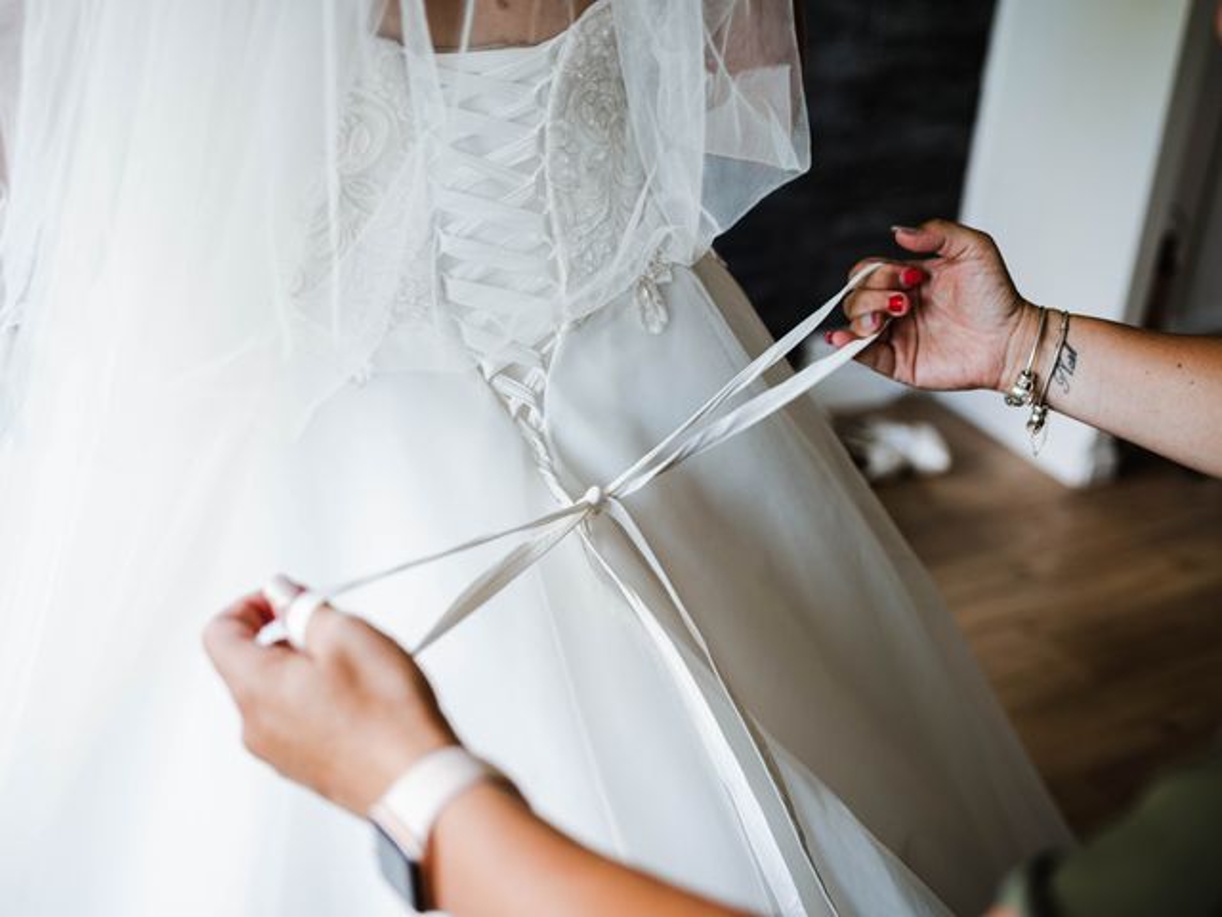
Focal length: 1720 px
Let me know the depth of the spot at (21,425). Use centimeters. Round it. Just the number.
95
Nearer to camera: the spot at (862,598), or the spot at (644,83)?
spot at (644,83)
How far from the camera would you say the thin chain bracelet at (1043,396) is (centimeters)? Round it. Just the number.
112
From where this photo was taken, how far away is the beaded bracelet at (1028,373) (centimeters)? Round it. Just the number.
111
please estimate depth for the spot at (541,193)
Use centimeters. Round it. Just the number.
98
In the actual world, the thin chain bracelet at (1043,396) is how far from the beaded bracelet at (1028,373) (centimeters)? Round it. Just the number.
2
What is the direct line distance between the spot at (862,598) and the spot at (644,83) (centimeters)? Round it. Just the number.
39
